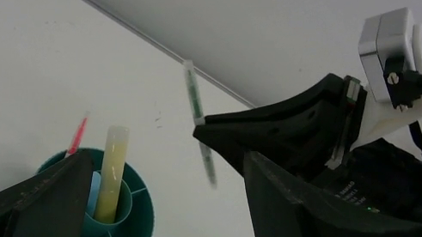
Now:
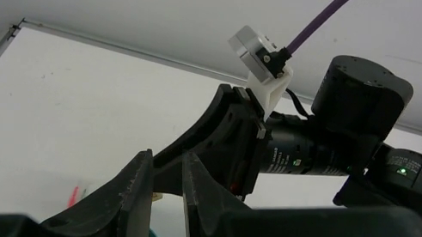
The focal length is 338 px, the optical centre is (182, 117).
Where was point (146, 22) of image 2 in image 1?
[148, 3]
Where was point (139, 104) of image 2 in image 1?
[129, 74]
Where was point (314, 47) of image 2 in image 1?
[283, 70]
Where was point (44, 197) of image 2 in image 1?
[35, 131]
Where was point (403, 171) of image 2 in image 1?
moved
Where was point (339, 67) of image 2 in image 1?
moved
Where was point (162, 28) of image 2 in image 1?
[160, 13]
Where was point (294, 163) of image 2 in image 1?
moved
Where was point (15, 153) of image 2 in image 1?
[13, 84]
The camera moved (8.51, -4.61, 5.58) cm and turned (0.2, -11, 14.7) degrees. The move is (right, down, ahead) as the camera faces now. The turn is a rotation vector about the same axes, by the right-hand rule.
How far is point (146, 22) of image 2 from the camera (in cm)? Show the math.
Match in image 1: (148, 3)
Lens distortion: small
Corrected for the turn = (148, 3) rotated by (-0.2, 11, -14.7) degrees = (185, 9)
Shift in x = 185 - 146 = 39 px
Pixels from centre = 185 - 182 = 3 px
Depth = (focal length * move right - pixels from centre * move ahead) / shift = (338 * 8.51 - 3 * 5.58) / 39 = (2876.38 - 16.74) / 39 = 2859.64 / 39 = 73.3 cm
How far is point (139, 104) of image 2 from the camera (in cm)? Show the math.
Match in image 1: (129, 74)
Lens distortion: small
Corrected for the turn = (129, 74) rotated by (-0.2, 11, -14.7) degrees = (185, 82)
Shift in x = 185 - 139 = 46 px
Pixels from centre = 185 - 182 = 3 px
Depth = (focal length * move right - pixels from centre * move ahead) / shift = (338 * 8.51 - 3 * 5.58) / 46 = (2876.38 - 16.74) / 46 = 2859.64 / 46 = 62.2 cm
